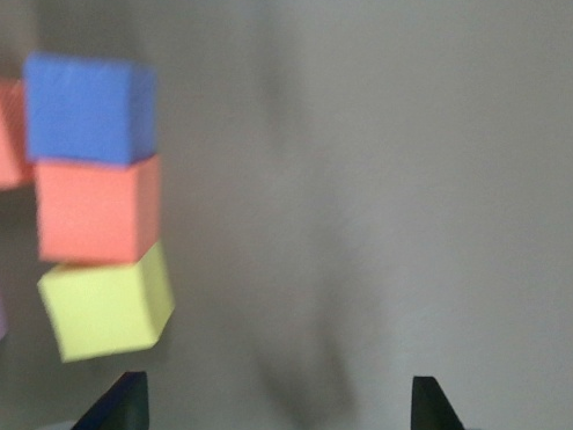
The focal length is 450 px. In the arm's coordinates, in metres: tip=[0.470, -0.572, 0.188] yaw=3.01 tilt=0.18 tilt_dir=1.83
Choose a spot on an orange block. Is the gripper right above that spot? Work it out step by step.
Orange block: pixel (98, 211)
Where the gripper would land: (278, 245)
Offset right in the image: about -0.111 m
Offset up in the image: about 0.044 m
Image right, in the arm's axes = (cos(yaw), sin(yaw)) = (cos(3.01), sin(3.01)) = (-0.991, 0.131)
Image up, in the arm's axes = (-sin(yaw), cos(yaw)) = (-0.131, -0.991)
Move = offset right * image right + offset up * image up = -0.111 * (-0.991, 0.131) + 0.044 * (-0.131, -0.991) = (0.104, -0.058) m
New position = tip + move = (0.470, -0.572) + (0.104, -0.058) = (0.574, -0.630) m
Length of the move = sqrt(0.104^2 + (-0.058)^2) = 0.119 m
Lined up (within 0.02 m)? 0.119 >= 0.02, so no
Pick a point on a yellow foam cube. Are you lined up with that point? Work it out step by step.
Yellow foam cube: pixel (109, 310)
Where the gripper would land: (278, 245)
Offset right in the image: about -0.113 m
Offset up in the image: about -0.022 m
Image right, in the arm's axes = (cos(yaw), sin(yaw)) = (cos(3.01), sin(3.01)) = (-0.991, 0.131)
Image up, in the arm's axes = (-sin(yaw), cos(yaw)) = (-0.131, -0.991)
Move = offset right * image right + offset up * image up = -0.113 * (-0.991, 0.131) + (-0.022) * (-0.131, -0.991) = (0.115, 0.007) m
New position = tip + move = (0.470, -0.572) + (0.115, 0.007) = (0.585, -0.565) m
Length of the move = sqrt(0.115^2 + 0.007^2) = 0.115 m
Lined up (within 0.02 m)? 0.115 >= 0.02, so no
